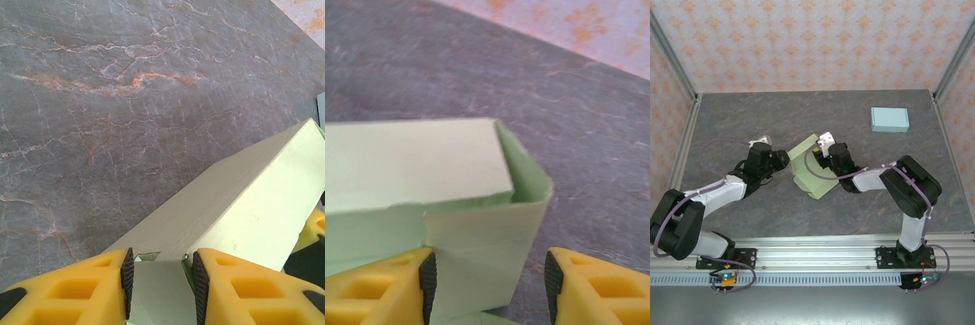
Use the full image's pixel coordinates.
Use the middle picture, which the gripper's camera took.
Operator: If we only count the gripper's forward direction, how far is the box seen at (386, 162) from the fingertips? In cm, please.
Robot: 1.2 centimeters
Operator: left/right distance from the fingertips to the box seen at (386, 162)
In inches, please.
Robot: left by 1.4 inches
